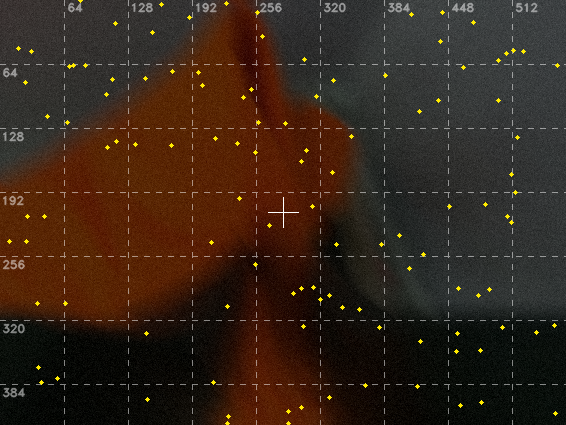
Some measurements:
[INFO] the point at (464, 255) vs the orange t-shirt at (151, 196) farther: the point at (464, 255)
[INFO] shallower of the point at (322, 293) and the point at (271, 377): the point at (322, 293)
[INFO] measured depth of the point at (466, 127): 24.2 centimeters
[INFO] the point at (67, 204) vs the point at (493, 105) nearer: the point at (67, 204)
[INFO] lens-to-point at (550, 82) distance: 17.5 centimeters
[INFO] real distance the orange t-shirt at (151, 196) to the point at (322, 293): 10.1 centimeters
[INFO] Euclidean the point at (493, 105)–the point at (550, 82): 3.9 centimeters
